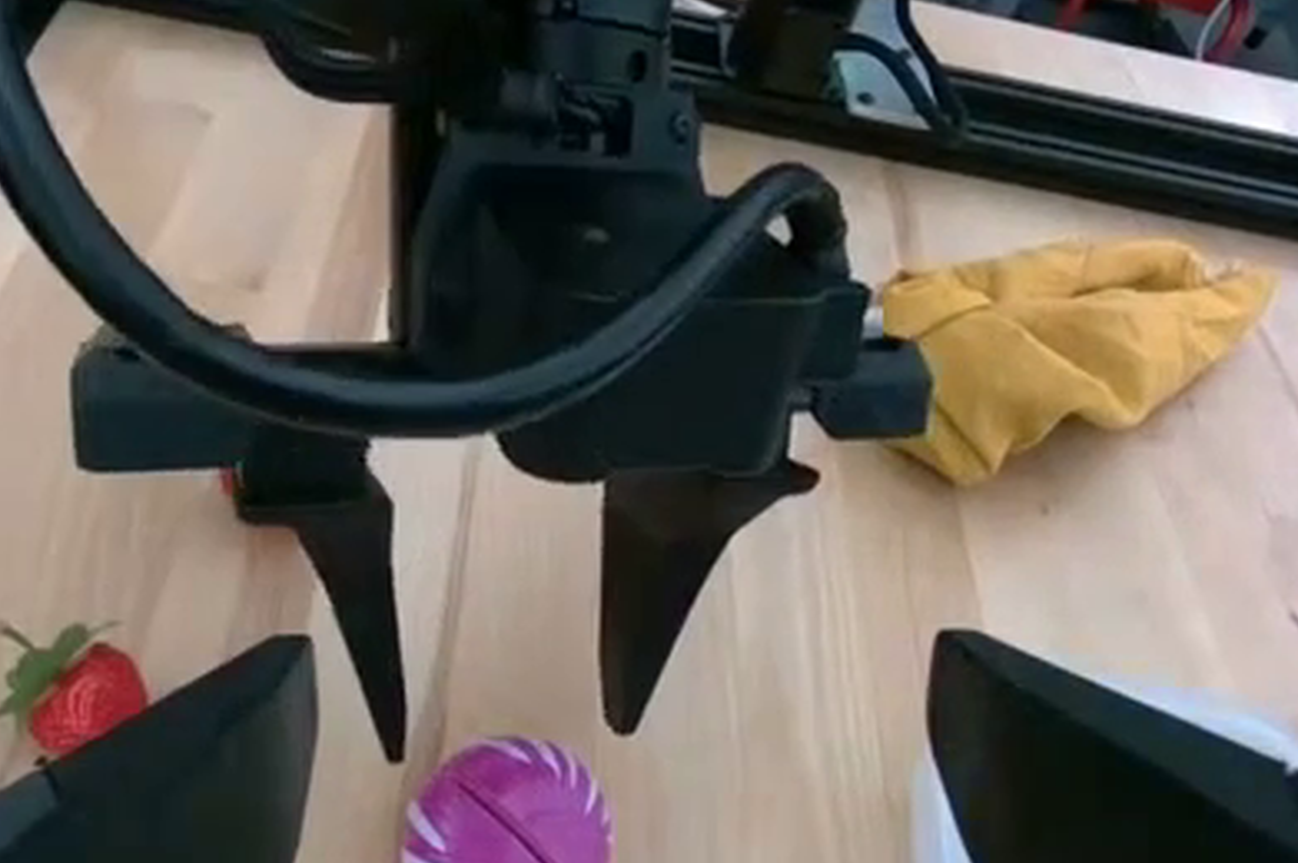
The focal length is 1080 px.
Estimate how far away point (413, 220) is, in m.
0.209
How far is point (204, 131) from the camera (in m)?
0.478
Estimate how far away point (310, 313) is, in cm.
42.1
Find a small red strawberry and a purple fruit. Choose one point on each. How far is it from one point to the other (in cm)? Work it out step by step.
Small red strawberry: at (81, 692), depth ≈ 28.5 cm
Purple fruit: at (506, 848), depth ≈ 26.6 cm
Gap in the image plane ≈ 11.8 cm
Depth gap = 28.5 - 26.6 = 1.9 cm
Distance = √(gap in the image plane² + depth gap²) = √(11.8² + 1.9²) = 12.0 cm
